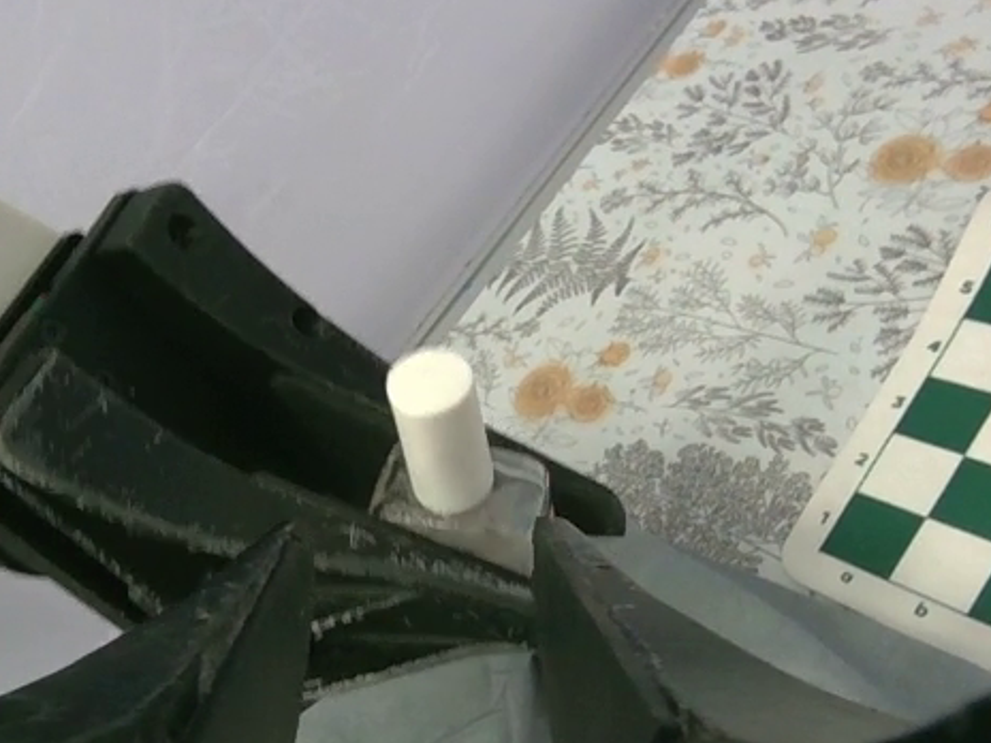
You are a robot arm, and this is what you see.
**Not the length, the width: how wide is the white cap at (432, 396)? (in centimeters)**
1.5 centimeters

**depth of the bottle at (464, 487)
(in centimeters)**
17.4 centimeters

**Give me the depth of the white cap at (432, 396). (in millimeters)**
158 millimeters

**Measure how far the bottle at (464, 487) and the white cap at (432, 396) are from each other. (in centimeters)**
2.4 centimeters

